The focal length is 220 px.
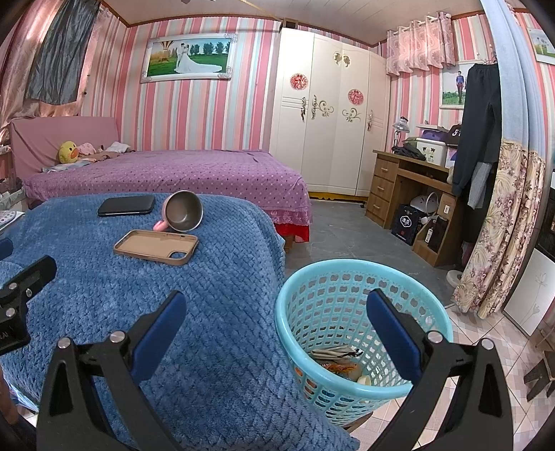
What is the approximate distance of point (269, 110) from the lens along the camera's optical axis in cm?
268.3

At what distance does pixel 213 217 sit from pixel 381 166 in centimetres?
205.9

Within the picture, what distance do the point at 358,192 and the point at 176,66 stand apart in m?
3.080

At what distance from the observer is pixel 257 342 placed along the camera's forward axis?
0.198 meters

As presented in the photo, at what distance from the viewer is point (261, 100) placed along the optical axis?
2.683 meters

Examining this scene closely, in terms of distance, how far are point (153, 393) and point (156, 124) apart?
10.726 feet

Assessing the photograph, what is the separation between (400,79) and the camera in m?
2.114

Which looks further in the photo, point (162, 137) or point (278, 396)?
point (162, 137)

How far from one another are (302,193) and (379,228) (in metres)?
1.212

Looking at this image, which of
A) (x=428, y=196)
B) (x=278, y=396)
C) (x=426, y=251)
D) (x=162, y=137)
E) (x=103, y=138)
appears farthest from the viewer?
(x=162, y=137)

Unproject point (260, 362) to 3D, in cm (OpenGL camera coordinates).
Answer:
(-1.6, -12.7, -17.8)

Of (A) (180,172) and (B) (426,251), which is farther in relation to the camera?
(B) (426,251)

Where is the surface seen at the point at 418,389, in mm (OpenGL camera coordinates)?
(41, -47, -40)

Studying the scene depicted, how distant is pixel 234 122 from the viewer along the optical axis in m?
2.751

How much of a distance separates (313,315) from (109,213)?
0.505 meters

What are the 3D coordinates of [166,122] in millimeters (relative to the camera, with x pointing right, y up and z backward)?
(-1540, 1425, -2544)

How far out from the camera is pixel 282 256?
0.535 m

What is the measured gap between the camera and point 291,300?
0.292 meters

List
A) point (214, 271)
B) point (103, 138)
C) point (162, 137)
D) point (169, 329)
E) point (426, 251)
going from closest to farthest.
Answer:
1. point (169, 329)
2. point (214, 271)
3. point (426, 251)
4. point (103, 138)
5. point (162, 137)

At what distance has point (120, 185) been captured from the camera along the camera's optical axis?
97.0 cm

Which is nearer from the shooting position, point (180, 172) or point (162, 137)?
point (180, 172)

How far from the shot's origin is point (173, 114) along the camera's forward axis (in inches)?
99.14

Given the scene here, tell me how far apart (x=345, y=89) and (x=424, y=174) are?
4.832 feet
